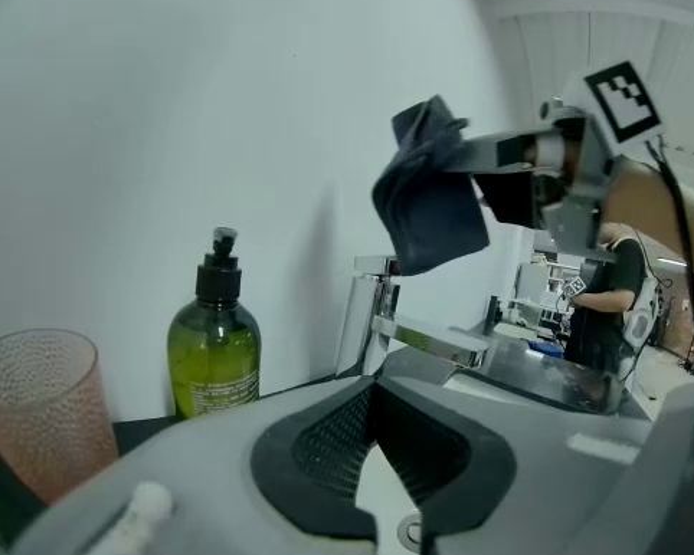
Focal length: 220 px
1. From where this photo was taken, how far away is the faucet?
approx. 21.2 centimetres
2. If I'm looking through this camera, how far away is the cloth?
approx. 17.4 centimetres
